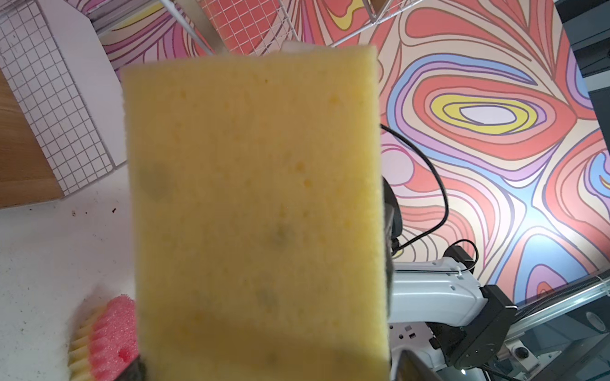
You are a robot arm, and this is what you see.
1. am i right that pixel (372, 63) is further from camera than pixel (438, 161)
(yes/no)
no
2. am i right that pixel (398, 173) is further from camera than pixel (245, 154)
(yes/no)
yes
3. am i right that pixel (259, 91) is further from camera than pixel (30, 143)
(yes/no)
no
4. how far pixel (584, 122) from pixel (30, 143)
Tell me briefly.
Looks like 1.039 metres.
5. Depth of pixel (584, 122) from the viewer? Tell me briefly.
Around 0.764 metres.
6. What is the distance between pixel (372, 63) and pixel (245, 154), measured point to point? Tell me briefly.
approx 0.037 metres
